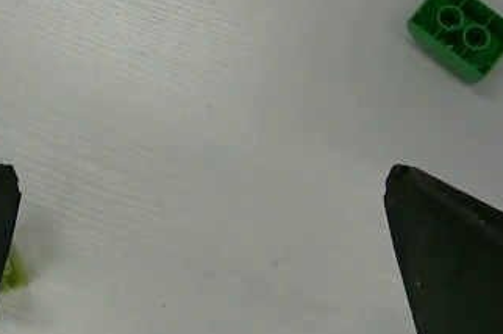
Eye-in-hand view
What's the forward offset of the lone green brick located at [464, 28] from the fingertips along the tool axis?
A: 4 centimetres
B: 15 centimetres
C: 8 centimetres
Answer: B: 15 centimetres
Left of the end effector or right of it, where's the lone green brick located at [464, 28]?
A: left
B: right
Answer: B: right
